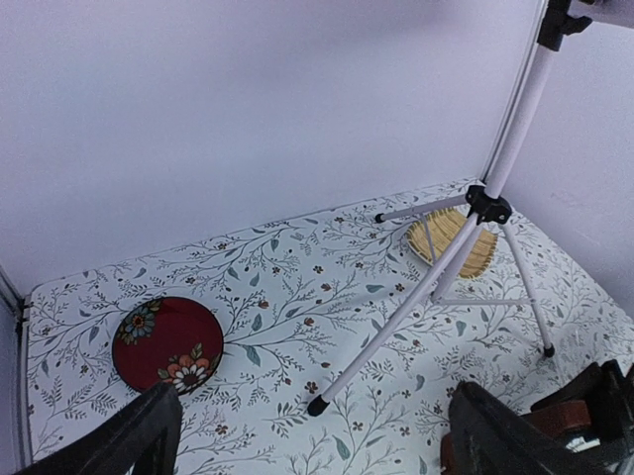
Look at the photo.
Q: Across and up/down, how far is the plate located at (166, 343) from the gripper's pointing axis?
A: Left: 204 millimetres and down: 231 millimetres
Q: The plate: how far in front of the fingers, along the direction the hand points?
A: About 250 millimetres
